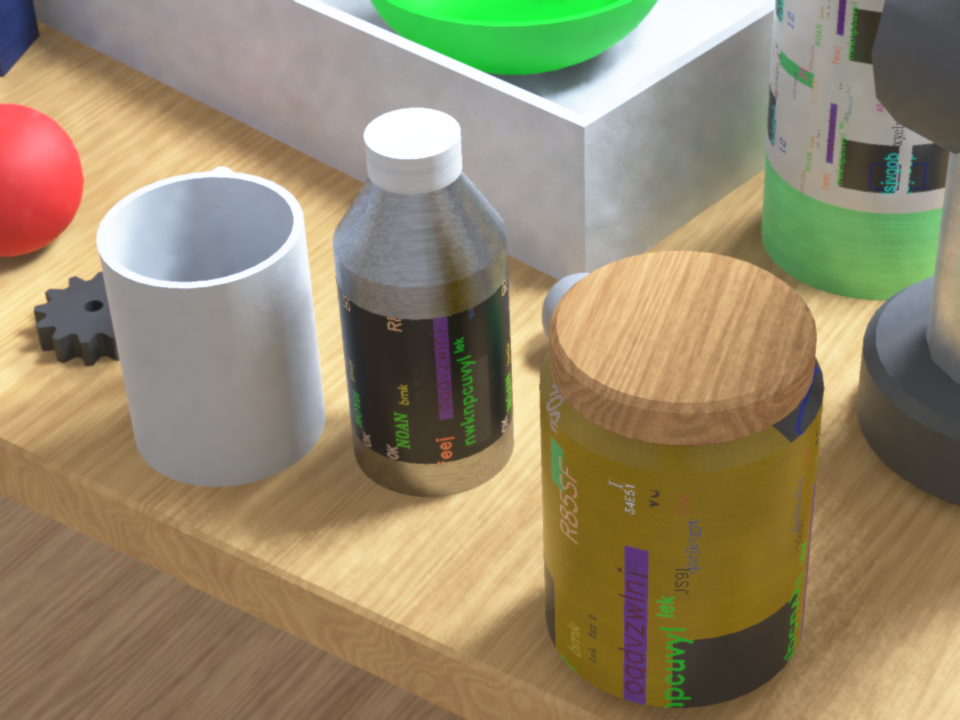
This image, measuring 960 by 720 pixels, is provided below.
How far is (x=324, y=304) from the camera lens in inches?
29.71

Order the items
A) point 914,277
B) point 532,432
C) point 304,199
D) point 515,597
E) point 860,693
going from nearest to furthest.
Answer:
1. point 860,693
2. point 515,597
3. point 532,432
4. point 914,277
5. point 304,199

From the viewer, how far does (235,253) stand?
0.692 meters

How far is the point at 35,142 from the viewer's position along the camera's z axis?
2.490 ft

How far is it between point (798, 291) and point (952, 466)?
0.432 feet

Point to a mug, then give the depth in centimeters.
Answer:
[216,339], 63.4 centimeters

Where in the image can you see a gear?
[77, 321]

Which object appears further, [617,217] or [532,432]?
[617,217]

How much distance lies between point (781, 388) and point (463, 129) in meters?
0.273

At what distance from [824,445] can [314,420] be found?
0.179m

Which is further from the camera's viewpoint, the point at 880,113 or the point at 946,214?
the point at 880,113

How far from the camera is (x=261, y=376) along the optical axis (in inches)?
25.58

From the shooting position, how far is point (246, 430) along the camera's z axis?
660 millimetres

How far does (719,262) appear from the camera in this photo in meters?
0.561

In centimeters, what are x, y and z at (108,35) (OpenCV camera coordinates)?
(-17.4, -15.2, 90.9)

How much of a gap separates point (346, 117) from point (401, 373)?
0.207m

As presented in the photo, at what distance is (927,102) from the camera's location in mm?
594

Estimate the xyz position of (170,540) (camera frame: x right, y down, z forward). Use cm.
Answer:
(-10.6, 6.2, 66.6)

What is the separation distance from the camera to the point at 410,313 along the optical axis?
0.616 m
